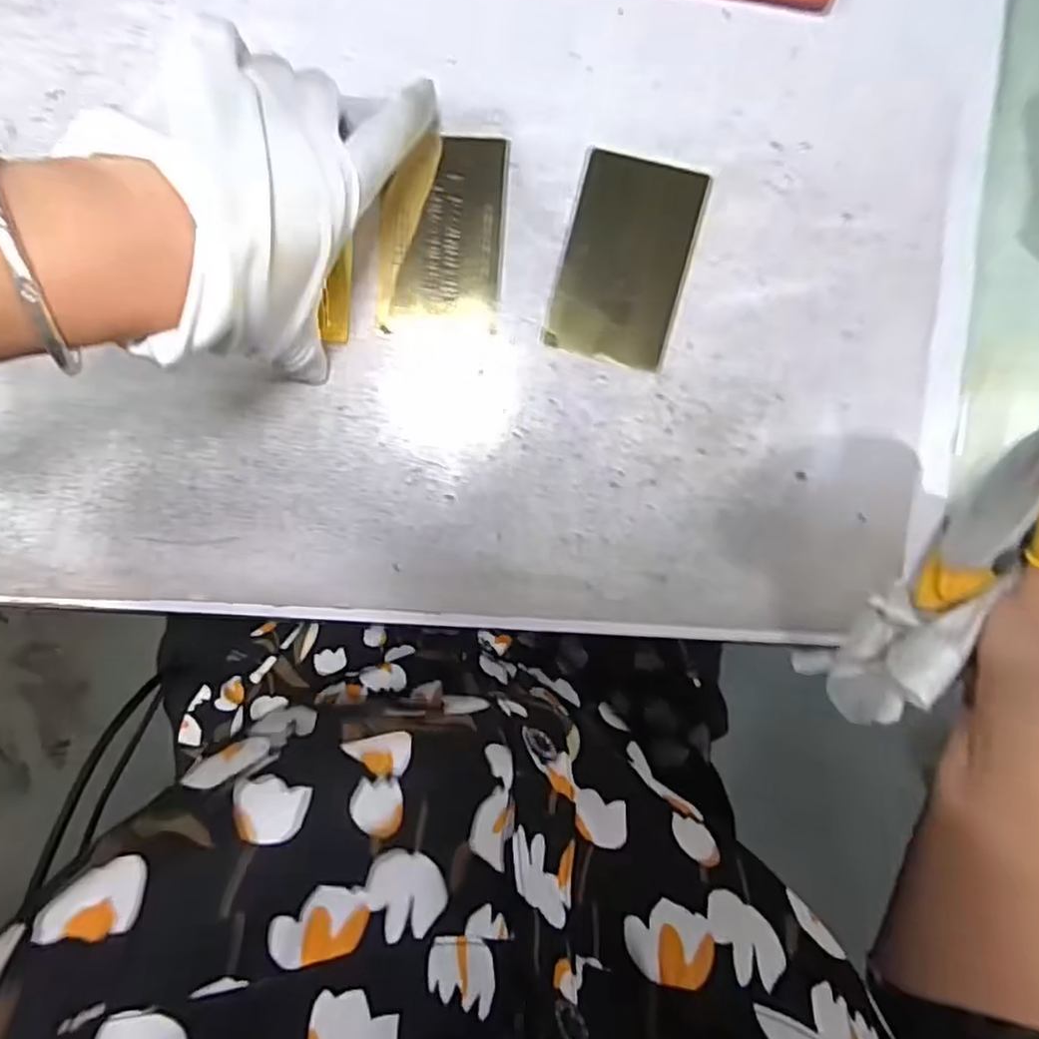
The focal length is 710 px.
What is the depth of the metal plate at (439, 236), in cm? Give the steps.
Edges: (447, 136), (435, 319)
True span ≈ 7.9 cm
Apparent span = √((447 − 435)² + (319 − 136)²) = 183 px
Depth = focal length × true span ÷ apparent span = 710 × 7.9 ÷ 183 = 30.7 cm
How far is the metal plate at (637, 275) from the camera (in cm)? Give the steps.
Edges: (652, 161), (599, 359)
True span ≈ 8.8 cm
Apparent span = √((652 − 599)² + (359 − 161)²) = 205 px
Depth = focal length × true span ÷ apparent span = 710 × 8.8 ÷ 205 = 30.5 cm
